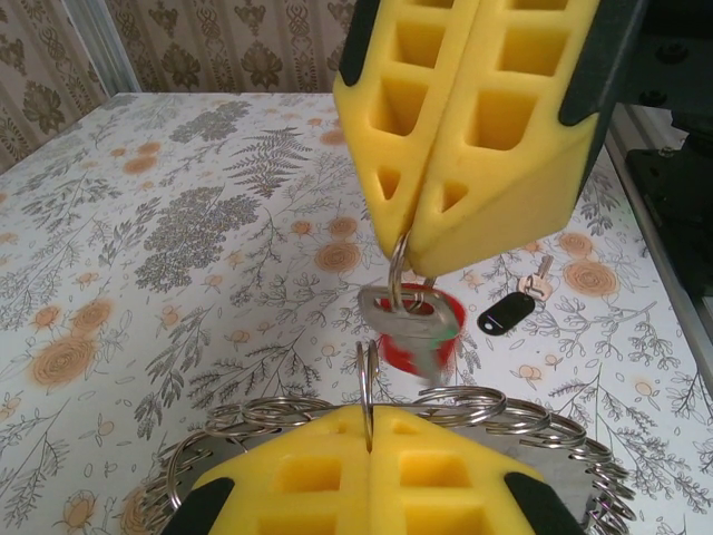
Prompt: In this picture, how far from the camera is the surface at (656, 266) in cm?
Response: 34.0 cm

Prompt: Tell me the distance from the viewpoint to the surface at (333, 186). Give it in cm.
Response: 45.5 cm

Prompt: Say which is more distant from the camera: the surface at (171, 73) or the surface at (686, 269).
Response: the surface at (171, 73)

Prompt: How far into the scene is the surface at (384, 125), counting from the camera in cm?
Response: 9.3 cm

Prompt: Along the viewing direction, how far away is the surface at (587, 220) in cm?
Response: 38.8 cm

